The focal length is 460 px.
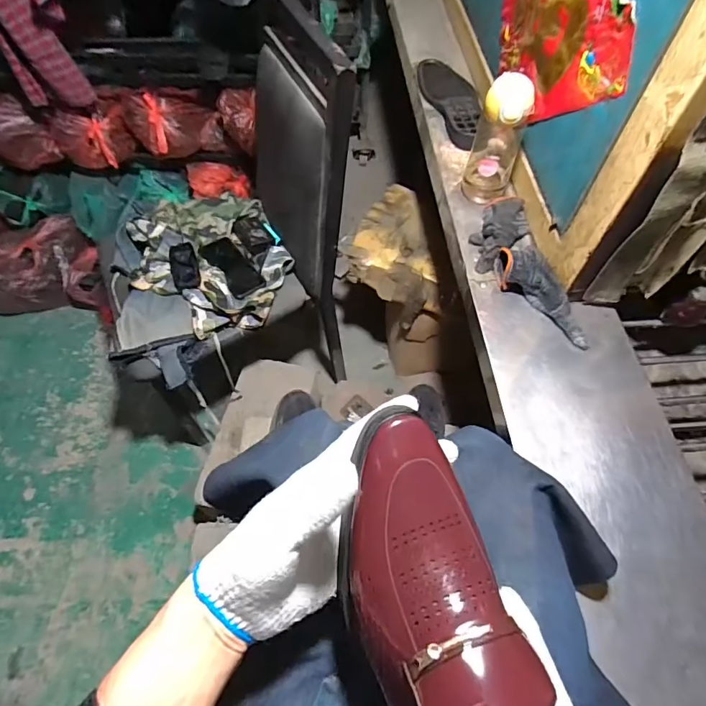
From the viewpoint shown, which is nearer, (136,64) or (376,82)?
(136,64)

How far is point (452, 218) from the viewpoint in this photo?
798 mm

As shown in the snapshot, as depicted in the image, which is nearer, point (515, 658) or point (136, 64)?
point (515, 658)

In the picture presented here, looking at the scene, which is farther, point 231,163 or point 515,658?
point 231,163

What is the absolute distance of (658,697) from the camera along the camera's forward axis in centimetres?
44.7

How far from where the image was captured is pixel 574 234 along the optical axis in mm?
629

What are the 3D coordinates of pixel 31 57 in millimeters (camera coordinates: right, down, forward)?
(-775, -711, 1096)

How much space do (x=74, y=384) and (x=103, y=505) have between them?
41.4 centimetres

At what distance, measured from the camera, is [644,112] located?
0.472 metres

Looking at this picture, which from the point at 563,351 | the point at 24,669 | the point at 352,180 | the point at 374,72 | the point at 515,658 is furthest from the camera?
the point at 352,180

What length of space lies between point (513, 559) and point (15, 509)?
134.9 cm

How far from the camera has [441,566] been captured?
280 mm

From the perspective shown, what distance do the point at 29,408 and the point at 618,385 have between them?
58.97 inches

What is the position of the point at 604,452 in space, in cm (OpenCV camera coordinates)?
(31.8, 12.6, 57.4)

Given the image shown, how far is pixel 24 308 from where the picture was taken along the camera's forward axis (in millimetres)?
1521

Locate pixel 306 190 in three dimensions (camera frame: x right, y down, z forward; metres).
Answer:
(-0.087, -0.305, 0.856)

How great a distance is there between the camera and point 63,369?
147.2 cm

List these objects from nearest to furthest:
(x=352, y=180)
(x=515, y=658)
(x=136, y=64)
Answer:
(x=515, y=658), (x=136, y=64), (x=352, y=180)

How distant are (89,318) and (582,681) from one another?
1574mm

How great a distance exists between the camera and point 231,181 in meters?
1.485

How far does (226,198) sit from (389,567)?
1.028 m

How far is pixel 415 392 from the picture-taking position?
101.0 cm

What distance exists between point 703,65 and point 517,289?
337mm
